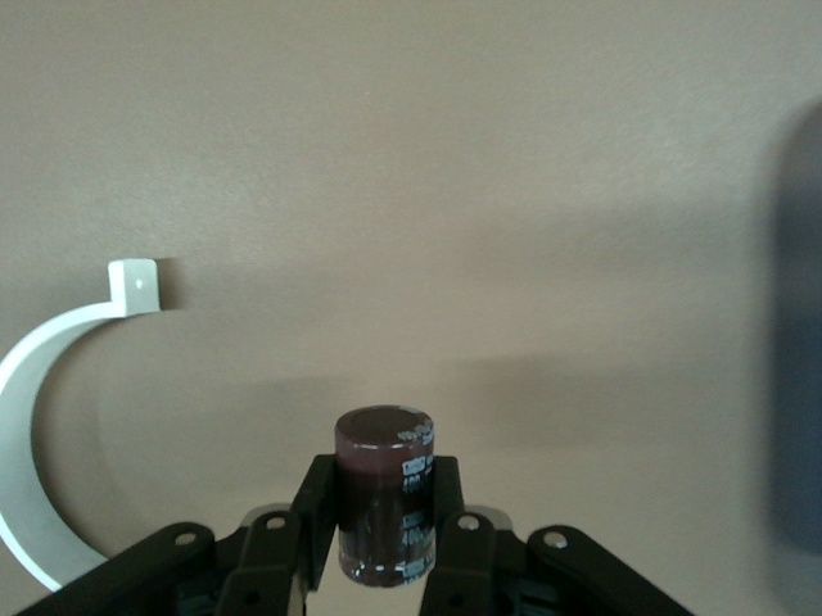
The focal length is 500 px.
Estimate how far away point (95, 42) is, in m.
0.222
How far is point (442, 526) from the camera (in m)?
0.124
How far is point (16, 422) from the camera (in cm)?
24.2
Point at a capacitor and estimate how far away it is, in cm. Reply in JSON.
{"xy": [383, 494], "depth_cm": 13.8}
